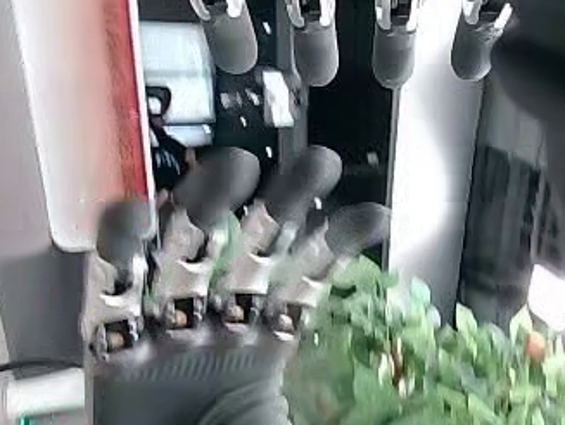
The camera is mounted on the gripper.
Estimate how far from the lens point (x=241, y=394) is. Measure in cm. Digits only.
21
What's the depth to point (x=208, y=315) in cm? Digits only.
20
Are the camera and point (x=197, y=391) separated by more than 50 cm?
No
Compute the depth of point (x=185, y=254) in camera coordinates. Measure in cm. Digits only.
19
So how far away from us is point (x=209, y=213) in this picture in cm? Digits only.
18
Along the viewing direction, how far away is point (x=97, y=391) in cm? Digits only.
19
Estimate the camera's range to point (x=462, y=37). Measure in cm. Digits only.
17
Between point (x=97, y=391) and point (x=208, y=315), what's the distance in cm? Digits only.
4
